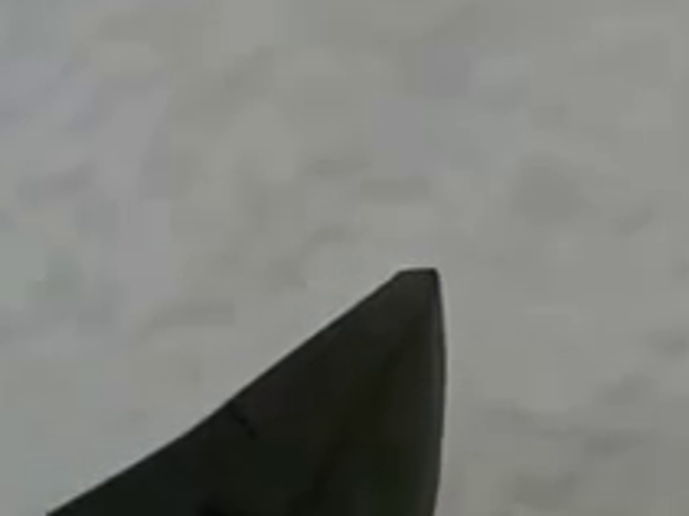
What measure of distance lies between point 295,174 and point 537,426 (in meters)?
0.074

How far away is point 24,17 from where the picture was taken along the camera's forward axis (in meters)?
0.249

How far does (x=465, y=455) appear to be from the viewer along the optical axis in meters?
0.225

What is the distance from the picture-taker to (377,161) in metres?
0.229

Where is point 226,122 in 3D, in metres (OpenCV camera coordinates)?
(-0.025, -0.030, 0.237)

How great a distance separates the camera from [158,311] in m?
0.238

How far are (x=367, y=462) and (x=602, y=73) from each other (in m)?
0.164

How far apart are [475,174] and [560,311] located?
3.4 centimetres

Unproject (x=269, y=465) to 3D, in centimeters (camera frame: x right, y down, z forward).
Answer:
(-0.4, 1.3, 6.9)

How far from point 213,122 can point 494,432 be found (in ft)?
0.294

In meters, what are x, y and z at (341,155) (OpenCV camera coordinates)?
(0.000, -0.022, 0.231)

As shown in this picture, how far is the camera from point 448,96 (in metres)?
0.227

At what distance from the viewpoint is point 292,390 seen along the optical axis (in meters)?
0.080

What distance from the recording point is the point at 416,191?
8.96 inches

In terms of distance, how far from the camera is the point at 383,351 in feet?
0.280

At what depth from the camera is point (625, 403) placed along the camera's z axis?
21.6 centimetres

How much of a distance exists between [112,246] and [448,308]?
0.243ft

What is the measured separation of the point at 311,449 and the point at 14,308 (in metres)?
0.188
